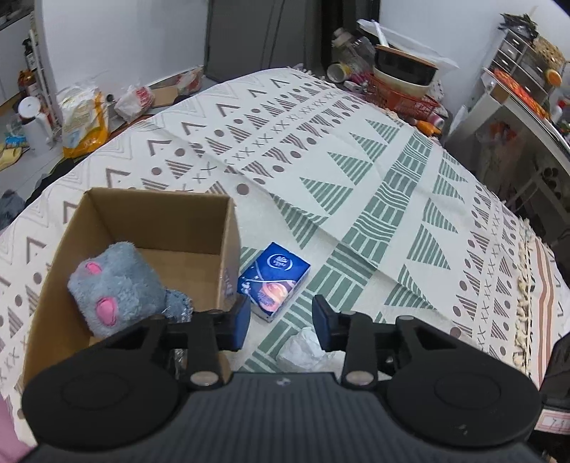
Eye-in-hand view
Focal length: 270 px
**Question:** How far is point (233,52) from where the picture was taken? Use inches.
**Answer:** approx. 47.0 inches

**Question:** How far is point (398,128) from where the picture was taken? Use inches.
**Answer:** approx. 19.9 inches

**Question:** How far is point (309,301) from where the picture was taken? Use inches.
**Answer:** approx. 10.7 inches

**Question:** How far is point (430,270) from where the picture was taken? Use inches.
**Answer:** approx. 12.2 inches

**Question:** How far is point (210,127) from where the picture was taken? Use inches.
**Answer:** approx. 16.1 inches

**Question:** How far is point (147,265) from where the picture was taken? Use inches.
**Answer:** approx. 8.5 inches

